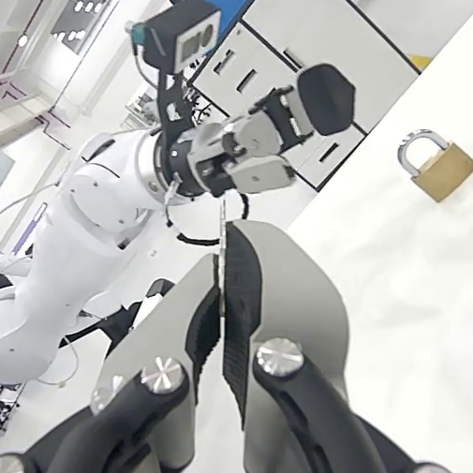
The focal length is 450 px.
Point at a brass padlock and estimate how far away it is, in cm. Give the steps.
Pixel: (451, 166)
Edges: (414, 183), (449, 143)
Size in pixels = sqrt((449 - 414)^2 + (183 - 143)^2) = 53 px
Actual size: about 4.1 cm
Distance from the camera = focal length * actual size / size in pixels = 450 * 4.1 / 53 = 34.8 cm
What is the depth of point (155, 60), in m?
0.338
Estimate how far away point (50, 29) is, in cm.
561.0
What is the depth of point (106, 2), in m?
5.521
